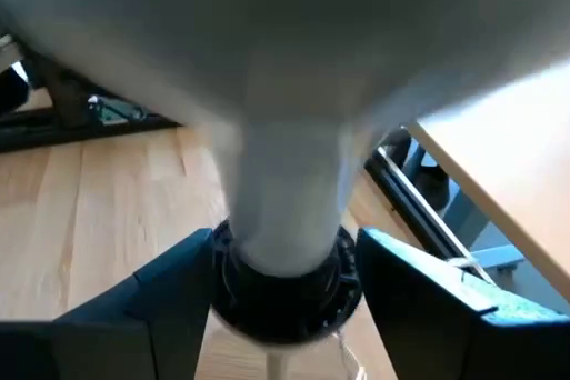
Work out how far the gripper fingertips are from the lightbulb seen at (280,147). Approximately 1.9 inches
